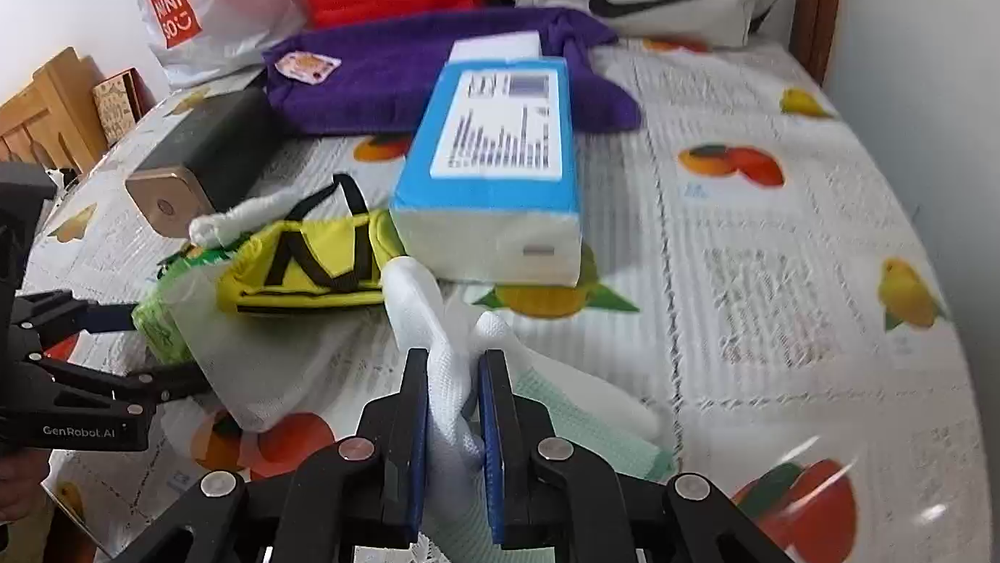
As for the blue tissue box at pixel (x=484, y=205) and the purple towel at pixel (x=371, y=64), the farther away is the purple towel.
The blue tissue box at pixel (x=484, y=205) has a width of 8.5 cm.
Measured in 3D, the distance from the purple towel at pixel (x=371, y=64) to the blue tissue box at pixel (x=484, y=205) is 34.2 cm.
